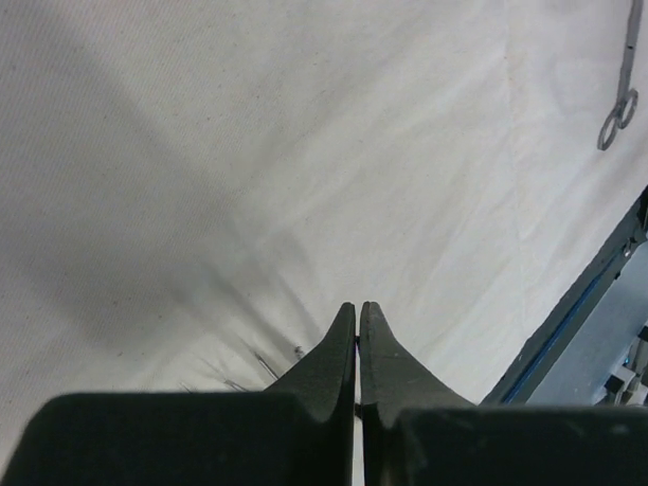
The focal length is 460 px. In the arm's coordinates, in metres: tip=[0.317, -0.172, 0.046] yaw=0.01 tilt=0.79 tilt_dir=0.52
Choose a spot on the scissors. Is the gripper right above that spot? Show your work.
Scissors: pixel (618, 119)
Spot straight below the gripper: (302, 274)
Offset right in the image ≈ 0.279 m
Offset up in the image ≈ 0.015 m
Image right, in the arm's axes = (cos(yaw), sin(yaw)) = (cos(0.01), sin(0.01)) = (1.000, 0.010)
Image up, in the arm's axes = (-sin(yaw), cos(yaw)) = (-0.010, 1.000)
Move = offset right × image right + offset up × image up = 0.279 × (1.000, 0.010) + 0.015 × (-0.010, 1.000) = (0.279, 0.018) m
Goal = tip + move = (0.317, -0.172) + (0.279, 0.018) = (0.596, -0.154) m
Length of the move = √(0.279² + 0.018²) = 0.280 m
Lined up (within 0.02 m)? 0.280 ≥ 0.02, so no
